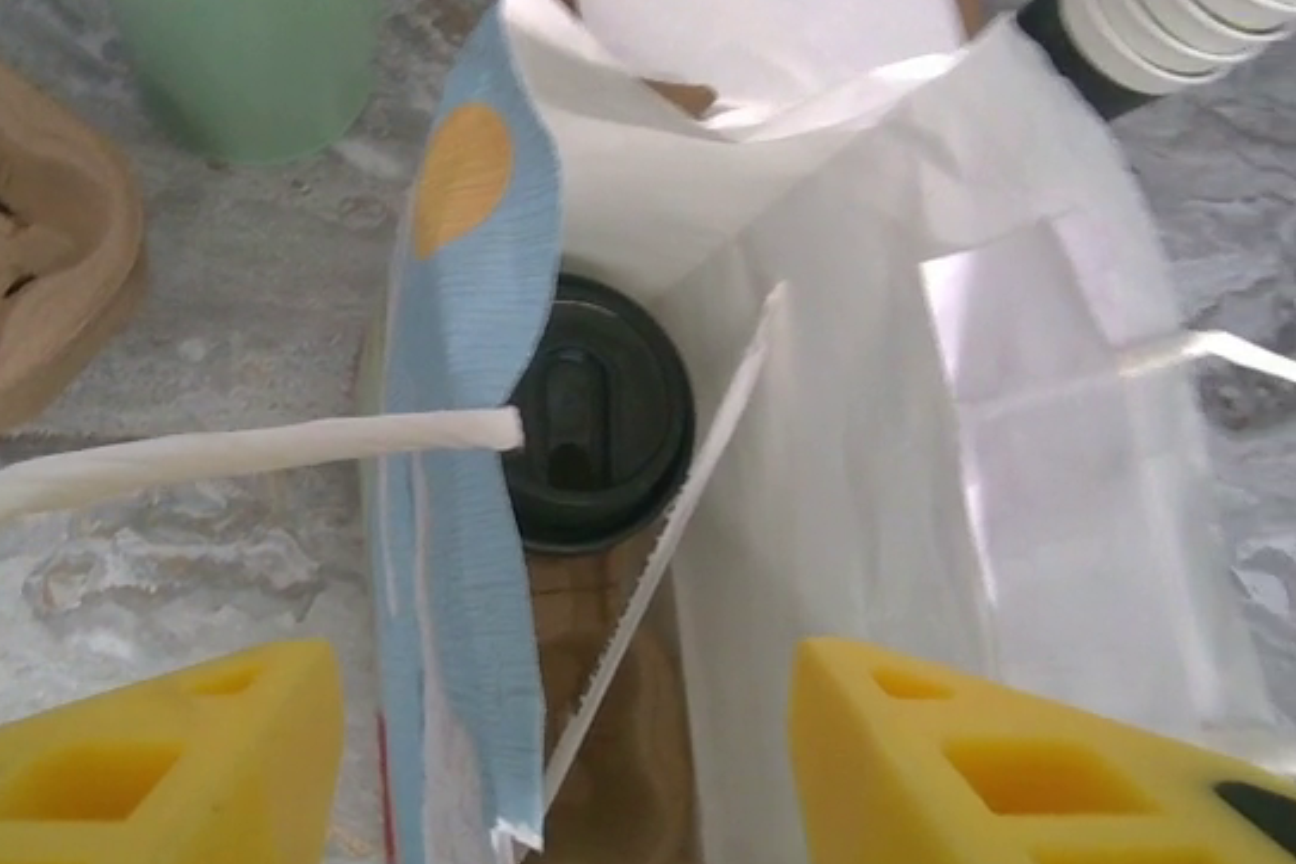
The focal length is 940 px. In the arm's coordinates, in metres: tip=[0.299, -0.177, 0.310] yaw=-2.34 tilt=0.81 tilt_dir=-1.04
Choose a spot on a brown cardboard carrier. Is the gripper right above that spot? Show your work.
Brown cardboard carrier: pixel (621, 815)
Spot straight below the gripper: (497, 681)
Gap right in the picture ≈ 0.100 m
Gap up in the picture ≈ -0.056 m
Picture right, in the arm's axes = (cos(yaw), sin(yaw)) = (cos(-2.34), sin(-2.34)) = (-0.696, -0.718)
Picture up, in the arm's axes = (-sin(yaw), cos(yaw)) = (0.718, -0.696)
Move = gap right * picture right + gap up * picture up = 0.100 * (-0.696, -0.718) + (-0.056) * (0.718, -0.696) = (-0.110, -0.033) m
Target = tip + move = (0.299, -0.177) + (-0.110, -0.033) = (0.189, -0.210) m
Distance to move = sqrt((-0.110)^2 + (-0.033)^2) = 0.115 m
Lined up (within 0.02 m)? 0.115 >= 0.02, so no
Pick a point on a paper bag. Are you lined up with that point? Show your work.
Paper bag: pixel (960, 478)
Spot straight below the gripper: (497, 681)
Gap right in the picture ≈ 0.110 m
Gap up in the picture ≈ 0.039 m
Picture right, in the arm's axes = (cos(yaw), sin(yaw)) = (cos(-2.34), sin(-2.34)) = (-0.696, -0.718)
Picture up, in the arm's axes = (-sin(yaw), cos(yaw)) = (0.718, -0.696)
Move = gap right * picture right + gap up * picture up = 0.110 * (-0.696, -0.718) + 0.039 * (0.718, -0.696) = (-0.049, -0.106) m
Target = tip + move = (0.299, -0.177) + (-0.049, -0.106) = (0.250, -0.283) m
Distance to move = sqrt((-0.049)^2 + (-0.106)^2) = 0.117 m
Lined up (within 0.02 m)? 0.117 >= 0.02, so no
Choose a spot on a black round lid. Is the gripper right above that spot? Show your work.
Black round lid: pixel (600, 397)
Spot straight below the gripper: (497, 681)
Gap right in the picture ≈ 0.057 m
Gap up in the picture ≈ 0.078 m
Picture right, in the arm's axes = (cos(yaw), sin(yaw)) = (cos(-2.34), sin(-2.34)) = (-0.696, -0.718)
Picture up, in the arm's axes = (-sin(yaw), cos(yaw)) = (0.718, -0.696)
Move = gap right * picture right + gap up * picture up = 0.057 * (-0.696, -0.718) + 0.078 * (0.718, -0.696) = (0.016, -0.095) m
Target = tip + move = (0.299, -0.177) + (0.016, -0.095) = (0.315, -0.272) m
Distance to move = sqrt(0.016^2 + (-0.095)^2) = 0.096 m
Lined up (within 0.02 m)? 0.096 >= 0.02, so no
